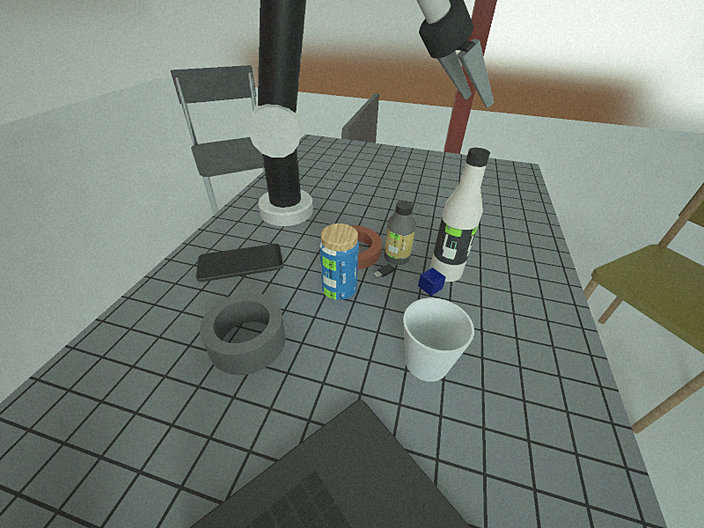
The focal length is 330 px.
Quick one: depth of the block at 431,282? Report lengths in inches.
Approx. 22.0 inches.
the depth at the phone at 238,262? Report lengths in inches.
Approx. 24.3 inches.
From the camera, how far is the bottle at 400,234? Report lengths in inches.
Approx. 23.3 inches.
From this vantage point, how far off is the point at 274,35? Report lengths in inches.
Approx. 20.5 inches.
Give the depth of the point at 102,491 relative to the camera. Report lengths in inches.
Approx. 13.6 inches.
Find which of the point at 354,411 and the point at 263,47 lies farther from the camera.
The point at 263,47.
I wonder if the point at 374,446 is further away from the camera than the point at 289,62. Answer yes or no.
No.
